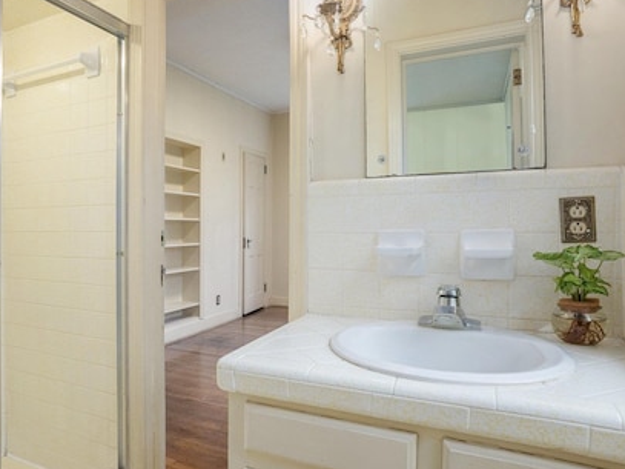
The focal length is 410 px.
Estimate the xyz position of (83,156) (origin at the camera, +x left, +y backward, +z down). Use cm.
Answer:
(113, -185, -38)

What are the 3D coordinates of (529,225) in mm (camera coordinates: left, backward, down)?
(-591, -1228, -27)

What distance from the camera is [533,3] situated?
1.25m

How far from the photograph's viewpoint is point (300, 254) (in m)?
1.41

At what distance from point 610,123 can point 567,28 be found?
0.29m

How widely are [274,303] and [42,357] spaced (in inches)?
152

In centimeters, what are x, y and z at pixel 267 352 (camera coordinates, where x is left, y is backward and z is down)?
(11, -94, 27)

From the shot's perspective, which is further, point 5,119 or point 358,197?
point 5,119

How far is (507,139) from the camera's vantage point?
126cm

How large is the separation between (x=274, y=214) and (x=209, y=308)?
5.83 feet

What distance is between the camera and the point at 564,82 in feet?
4.01

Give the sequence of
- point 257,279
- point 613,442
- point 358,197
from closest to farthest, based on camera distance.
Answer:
point 613,442 → point 358,197 → point 257,279

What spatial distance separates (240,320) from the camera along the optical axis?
191 inches

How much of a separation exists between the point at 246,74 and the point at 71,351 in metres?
3.21

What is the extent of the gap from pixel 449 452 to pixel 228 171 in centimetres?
428

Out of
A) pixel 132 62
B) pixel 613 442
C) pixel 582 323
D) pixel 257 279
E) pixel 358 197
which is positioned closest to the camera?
pixel 613 442

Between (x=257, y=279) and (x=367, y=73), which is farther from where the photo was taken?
(x=257, y=279)

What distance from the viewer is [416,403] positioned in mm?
756

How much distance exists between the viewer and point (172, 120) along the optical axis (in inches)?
149

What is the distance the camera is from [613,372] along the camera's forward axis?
2.87ft

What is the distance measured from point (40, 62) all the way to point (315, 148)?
1667mm

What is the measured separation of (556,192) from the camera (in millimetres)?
1211

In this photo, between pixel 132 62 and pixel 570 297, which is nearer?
pixel 570 297
